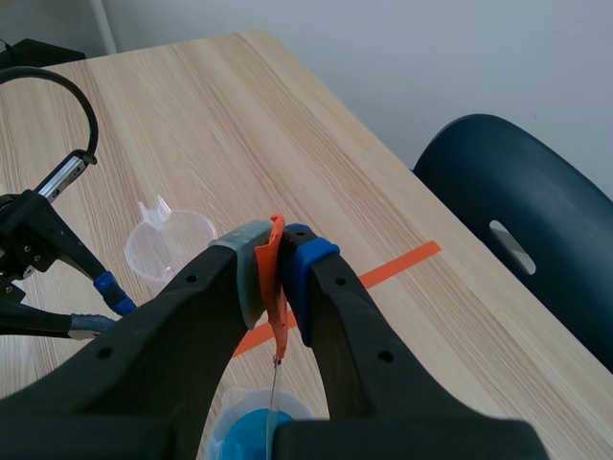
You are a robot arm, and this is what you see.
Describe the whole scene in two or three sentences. A dark gripper with blue and grey tips holds a small orange item over a light wood-grain table, above a clear container with something blue in it. Another clear cup sits further back, and part of a second robot arm with a black cable comes in from the left. A dark chair stands beside the table on the right, with a plain pale wall behind.
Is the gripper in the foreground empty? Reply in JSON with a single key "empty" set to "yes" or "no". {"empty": "no"}
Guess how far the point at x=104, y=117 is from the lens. 63.5 cm.
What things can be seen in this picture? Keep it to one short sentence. A gripper holding an orange item, part of another robot arm, two clear containers, an orange strip, a wooden table and a dark chair.
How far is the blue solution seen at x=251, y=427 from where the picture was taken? 35.2 cm.
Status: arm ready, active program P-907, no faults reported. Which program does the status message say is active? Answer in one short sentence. The active program is P-907.
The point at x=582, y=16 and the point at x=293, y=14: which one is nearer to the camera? The point at x=582, y=16.
